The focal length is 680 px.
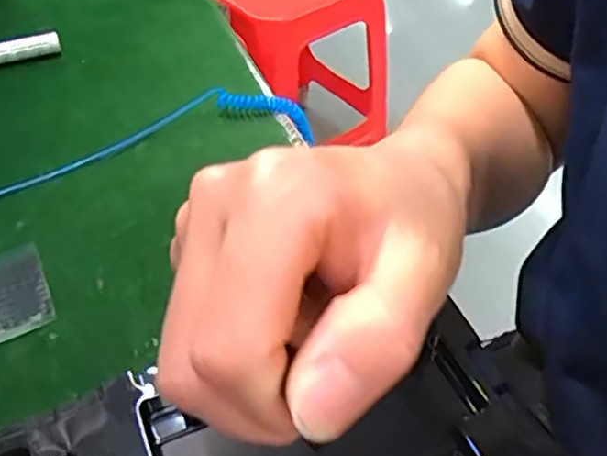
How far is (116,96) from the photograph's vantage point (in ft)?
1.553

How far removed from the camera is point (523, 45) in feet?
1.131

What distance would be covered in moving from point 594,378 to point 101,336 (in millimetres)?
226

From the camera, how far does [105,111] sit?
1.534 feet

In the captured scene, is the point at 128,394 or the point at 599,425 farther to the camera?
the point at 599,425

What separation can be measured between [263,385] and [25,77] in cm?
42.2

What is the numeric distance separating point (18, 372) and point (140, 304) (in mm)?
65

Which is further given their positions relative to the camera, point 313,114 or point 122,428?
point 313,114

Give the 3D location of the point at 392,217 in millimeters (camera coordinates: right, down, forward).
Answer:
(23, -3, 176)

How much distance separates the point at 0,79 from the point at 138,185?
0.171m

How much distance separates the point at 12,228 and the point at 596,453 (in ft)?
1.047

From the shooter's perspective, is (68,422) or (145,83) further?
(145,83)

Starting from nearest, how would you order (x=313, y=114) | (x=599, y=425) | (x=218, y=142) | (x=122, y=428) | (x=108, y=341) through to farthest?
(x=122, y=428) < (x=599, y=425) < (x=108, y=341) < (x=218, y=142) < (x=313, y=114)

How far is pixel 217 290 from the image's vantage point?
156 millimetres

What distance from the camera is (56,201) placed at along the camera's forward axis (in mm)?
396

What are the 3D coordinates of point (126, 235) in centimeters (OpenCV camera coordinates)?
(-10.0, 0.4, 38.0)

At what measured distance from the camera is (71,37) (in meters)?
0.511

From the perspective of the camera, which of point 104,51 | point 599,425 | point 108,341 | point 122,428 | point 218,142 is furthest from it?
point 104,51

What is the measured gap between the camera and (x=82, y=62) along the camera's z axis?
0.499 m

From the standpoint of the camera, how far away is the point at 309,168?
163 millimetres

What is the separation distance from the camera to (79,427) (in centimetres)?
25.3

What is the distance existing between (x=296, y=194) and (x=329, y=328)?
0.031 meters

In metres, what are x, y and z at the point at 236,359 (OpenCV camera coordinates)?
(-0.014, 0.027, 0.145)
